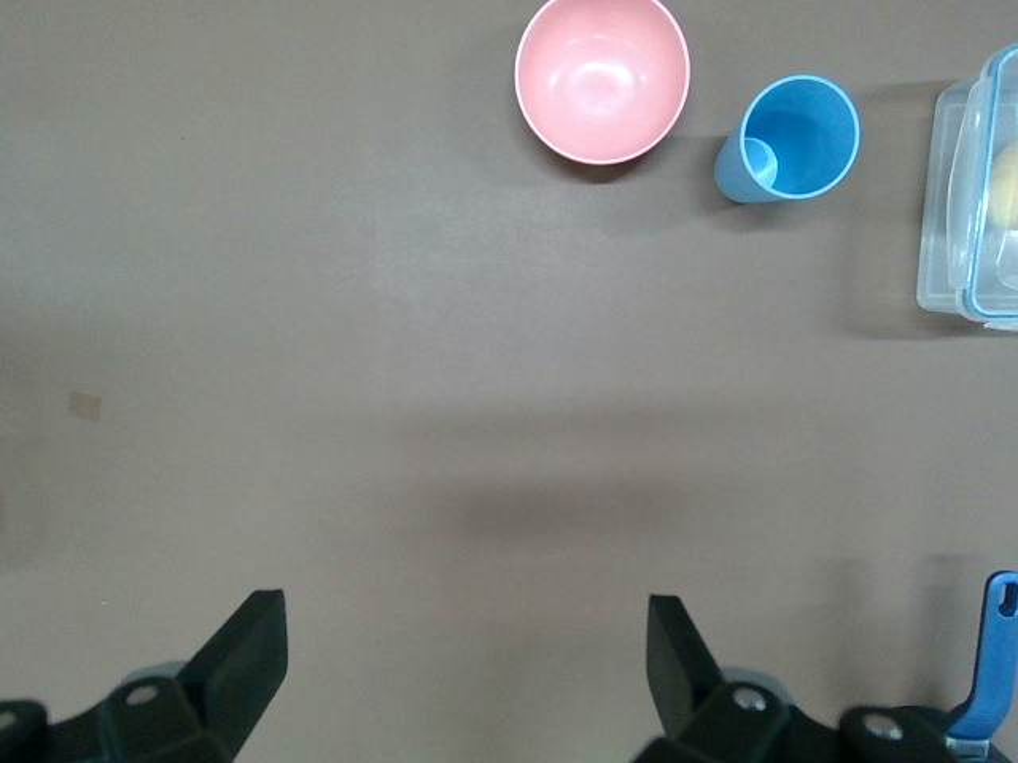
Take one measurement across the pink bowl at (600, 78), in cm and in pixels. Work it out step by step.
Physical size ~ 13.6 cm
Opposite edges: (514, 83), (689, 83)
Size in the image = 689 - 514 = 175 px
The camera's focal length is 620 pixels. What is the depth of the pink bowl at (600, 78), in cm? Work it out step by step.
Depth = focal length * physical size / size in the image = 620 * 13.6 / 175 = 48.2 cm
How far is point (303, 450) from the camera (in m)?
0.568
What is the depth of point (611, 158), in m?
0.490
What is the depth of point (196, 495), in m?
0.575
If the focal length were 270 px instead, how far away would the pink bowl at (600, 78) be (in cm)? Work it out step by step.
Depth = focal length * physical size / size in the image = 270 * 13.6 / 175 = 21.0 cm
